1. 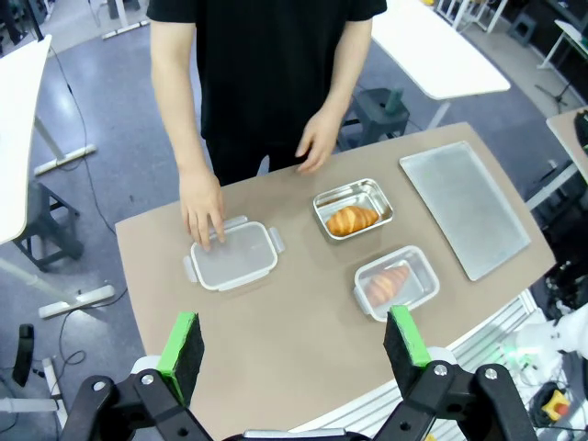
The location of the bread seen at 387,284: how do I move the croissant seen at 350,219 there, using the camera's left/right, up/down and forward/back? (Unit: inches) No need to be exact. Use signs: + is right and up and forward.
4, -6, -1
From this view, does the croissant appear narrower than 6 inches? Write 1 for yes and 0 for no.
1
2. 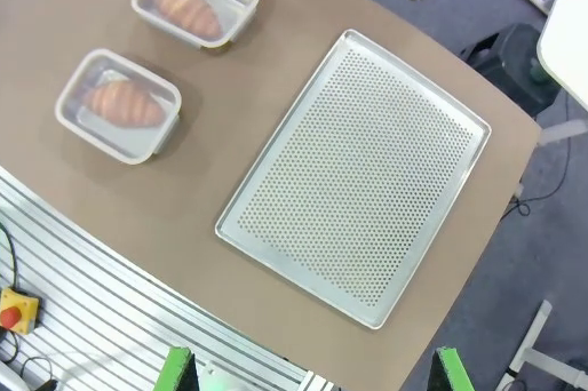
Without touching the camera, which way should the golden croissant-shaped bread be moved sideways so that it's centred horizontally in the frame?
right
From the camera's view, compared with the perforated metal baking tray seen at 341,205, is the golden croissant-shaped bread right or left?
left
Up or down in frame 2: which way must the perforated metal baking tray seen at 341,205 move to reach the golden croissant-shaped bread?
up
